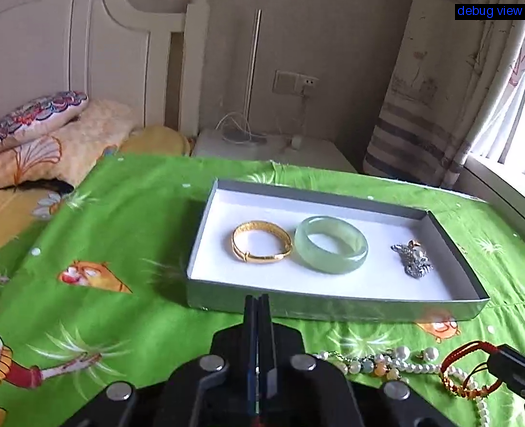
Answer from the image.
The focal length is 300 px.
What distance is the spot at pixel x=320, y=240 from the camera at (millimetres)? 321
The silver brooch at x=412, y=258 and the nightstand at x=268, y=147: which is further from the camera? nightstand
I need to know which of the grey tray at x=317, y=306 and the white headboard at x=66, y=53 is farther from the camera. white headboard
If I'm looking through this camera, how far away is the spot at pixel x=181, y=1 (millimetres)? 827
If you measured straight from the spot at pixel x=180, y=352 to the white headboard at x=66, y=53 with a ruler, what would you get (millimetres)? 1170
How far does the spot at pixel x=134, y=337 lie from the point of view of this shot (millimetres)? 187
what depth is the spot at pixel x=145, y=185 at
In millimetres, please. 372
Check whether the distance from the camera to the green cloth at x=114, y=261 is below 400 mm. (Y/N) Y.
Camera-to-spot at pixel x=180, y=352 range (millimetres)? 186
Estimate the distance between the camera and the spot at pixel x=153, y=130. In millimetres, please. 968
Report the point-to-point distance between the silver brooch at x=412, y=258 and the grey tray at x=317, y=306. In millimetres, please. 155
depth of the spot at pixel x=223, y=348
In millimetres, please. 88
